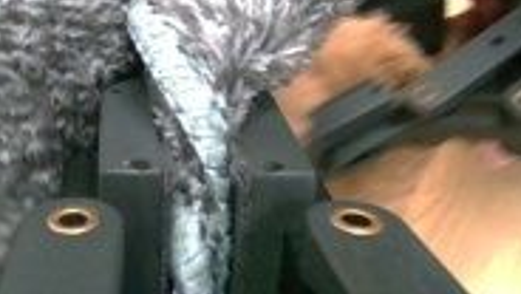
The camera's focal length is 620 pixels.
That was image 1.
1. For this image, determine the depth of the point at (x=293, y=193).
8.6 centimeters
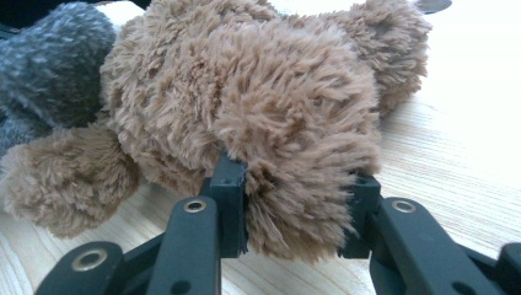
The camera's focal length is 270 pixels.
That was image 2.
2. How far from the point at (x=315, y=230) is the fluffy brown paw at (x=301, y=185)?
1.4 centimeters
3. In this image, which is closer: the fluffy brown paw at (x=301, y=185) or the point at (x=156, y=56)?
the fluffy brown paw at (x=301, y=185)
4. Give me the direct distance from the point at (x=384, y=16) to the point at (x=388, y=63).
2.5 centimeters
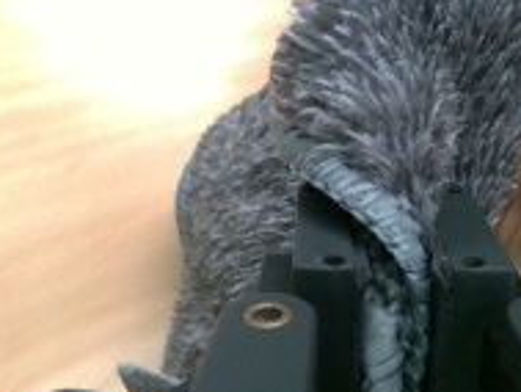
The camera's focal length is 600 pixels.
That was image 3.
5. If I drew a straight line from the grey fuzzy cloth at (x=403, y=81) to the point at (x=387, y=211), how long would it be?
2.3 centimeters
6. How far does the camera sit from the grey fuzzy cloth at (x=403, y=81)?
9.7 centimeters
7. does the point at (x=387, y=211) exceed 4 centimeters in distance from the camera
yes
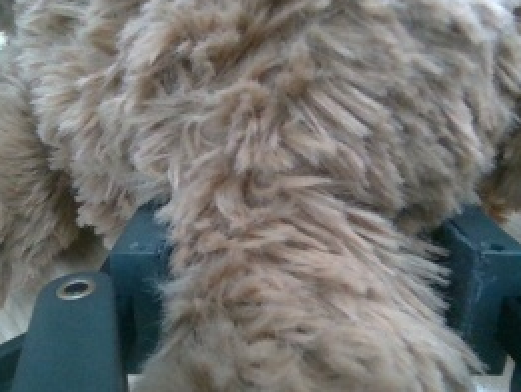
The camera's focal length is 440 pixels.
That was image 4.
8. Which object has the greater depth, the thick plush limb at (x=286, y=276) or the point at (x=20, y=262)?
the point at (x=20, y=262)
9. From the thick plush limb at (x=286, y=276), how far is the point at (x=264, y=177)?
1.8 centimeters
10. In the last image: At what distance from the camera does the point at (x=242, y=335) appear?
6.6 centimeters
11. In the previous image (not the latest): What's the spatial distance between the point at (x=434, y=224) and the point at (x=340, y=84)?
2.7 centimeters
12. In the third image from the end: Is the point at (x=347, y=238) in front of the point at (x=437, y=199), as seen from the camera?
yes
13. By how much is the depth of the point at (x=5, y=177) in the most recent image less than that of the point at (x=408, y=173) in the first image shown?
15.7 centimeters
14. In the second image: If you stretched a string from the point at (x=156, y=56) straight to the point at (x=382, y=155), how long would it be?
14.4 centimeters
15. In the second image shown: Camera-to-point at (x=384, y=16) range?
13.2 centimeters
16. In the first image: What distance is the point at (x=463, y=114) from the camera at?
18.6 centimeters
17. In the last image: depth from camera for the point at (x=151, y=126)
8.2 centimeters
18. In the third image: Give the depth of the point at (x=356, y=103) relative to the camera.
9.5 centimeters
